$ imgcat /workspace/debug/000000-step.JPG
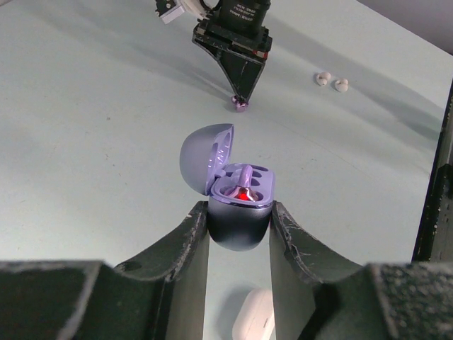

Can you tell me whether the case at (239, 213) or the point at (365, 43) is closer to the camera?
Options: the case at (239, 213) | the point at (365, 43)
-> the case at (239, 213)
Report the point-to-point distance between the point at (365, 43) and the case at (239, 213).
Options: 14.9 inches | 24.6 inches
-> 24.6 inches
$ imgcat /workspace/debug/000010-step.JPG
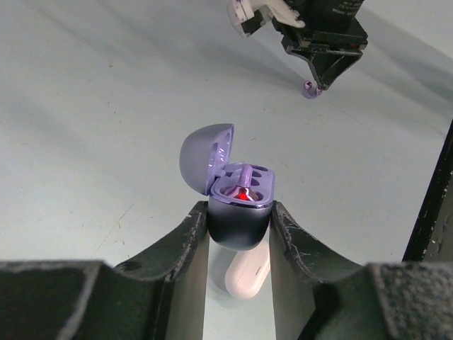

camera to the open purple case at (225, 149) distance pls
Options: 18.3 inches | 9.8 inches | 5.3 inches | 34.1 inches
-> 5.3 inches
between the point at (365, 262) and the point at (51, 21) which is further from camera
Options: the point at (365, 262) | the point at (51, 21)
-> the point at (51, 21)
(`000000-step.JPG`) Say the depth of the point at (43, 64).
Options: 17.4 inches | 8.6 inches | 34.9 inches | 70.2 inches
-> 17.4 inches
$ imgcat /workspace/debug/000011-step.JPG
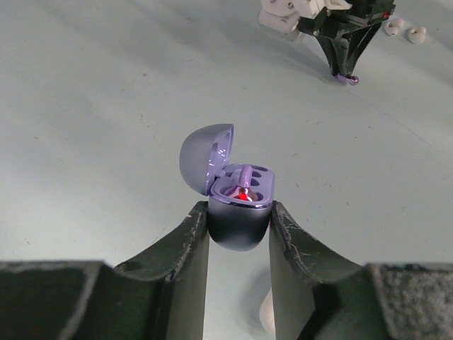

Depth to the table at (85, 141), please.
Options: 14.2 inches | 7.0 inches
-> 14.2 inches
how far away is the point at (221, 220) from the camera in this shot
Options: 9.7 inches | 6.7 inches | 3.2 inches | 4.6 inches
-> 4.6 inches
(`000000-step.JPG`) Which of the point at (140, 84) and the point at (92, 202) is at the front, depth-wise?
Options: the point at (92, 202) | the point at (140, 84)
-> the point at (92, 202)
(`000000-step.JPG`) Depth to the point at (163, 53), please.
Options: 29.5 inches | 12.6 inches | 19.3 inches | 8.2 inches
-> 19.3 inches
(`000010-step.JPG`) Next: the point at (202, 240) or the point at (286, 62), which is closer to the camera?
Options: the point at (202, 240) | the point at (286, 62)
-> the point at (202, 240)
